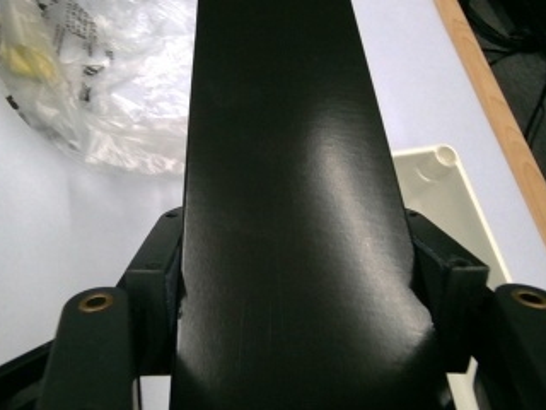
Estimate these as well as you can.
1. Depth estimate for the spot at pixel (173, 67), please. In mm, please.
Somewhere near 365 mm.
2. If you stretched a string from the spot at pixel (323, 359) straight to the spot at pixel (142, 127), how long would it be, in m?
It comes to 0.240 m.
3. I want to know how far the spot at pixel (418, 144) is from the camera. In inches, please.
Maybe 15.5 in.
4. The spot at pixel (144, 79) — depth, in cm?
About 35.3 cm.
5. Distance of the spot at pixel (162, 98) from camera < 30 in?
Yes.
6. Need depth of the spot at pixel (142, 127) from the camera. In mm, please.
About 269 mm from the camera.
